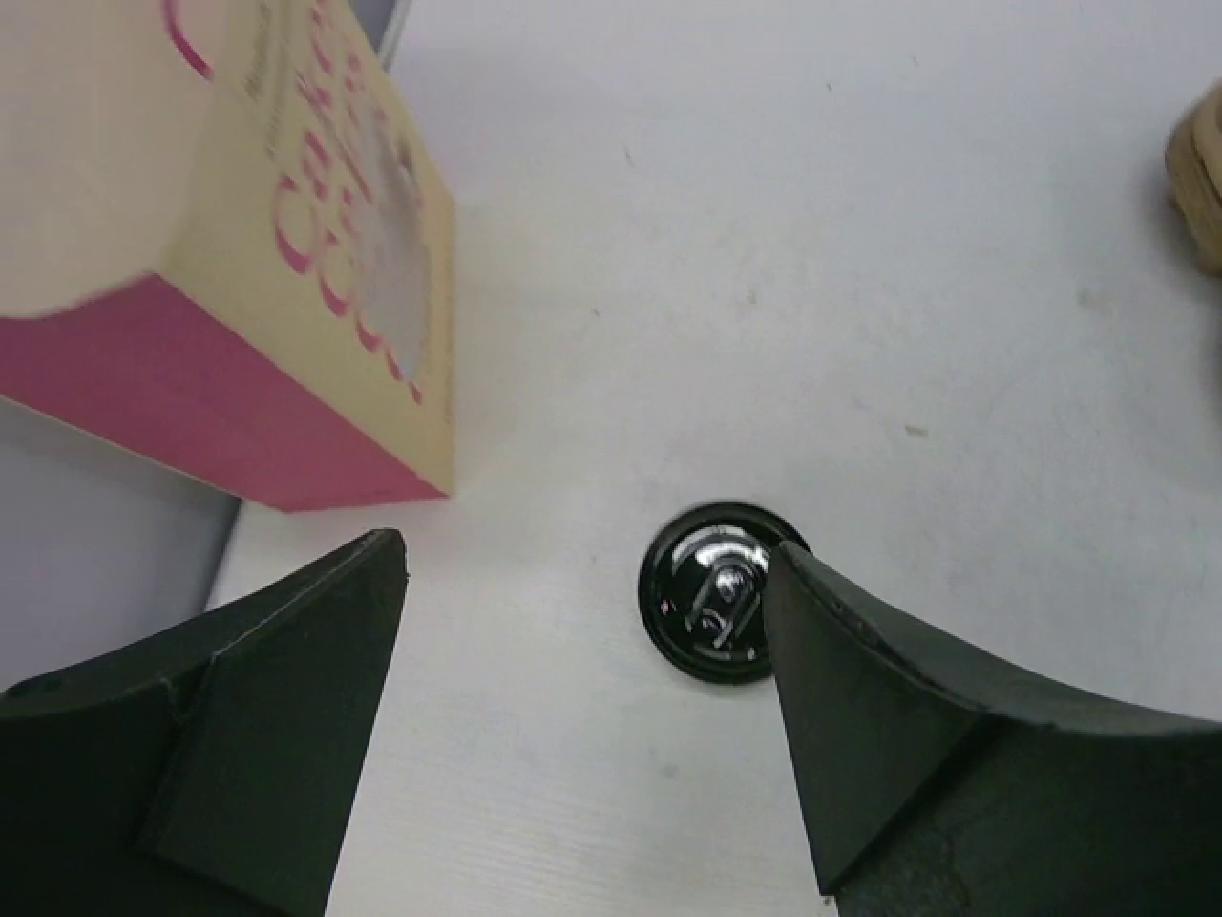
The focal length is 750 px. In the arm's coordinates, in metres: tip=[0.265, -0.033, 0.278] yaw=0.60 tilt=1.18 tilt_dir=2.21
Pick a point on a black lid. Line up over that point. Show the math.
Black lid: at (707, 562)
Spot straight below the gripper: (649, 636)
Offset right in the image ≈ 0.029 m
Offset up in the image ≈ 0.036 m
Image right, in the arm's axes = (cos(yaw), sin(yaw)) = (cos(0.60), sin(0.60)) = (0.825, 0.565)
Image up, in the arm's axes = (-sin(yaw), cos(yaw)) = (-0.565, 0.825)
Move = offset right × image right + offset up × image up = 0.029 × (0.825, 0.565) + 0.036 × (-0.565, 0.825) = (0.004, 0.046) m
New position = tip + move = (0.265, -0.033) + (0.004, 0.046) = (0.269, 0.013) m
Distance to move = √(0.004² + 0.046²) = 0.046 m
Lined up before the move (within 0.02 m)? 0.046 ≥ 0.02, so no
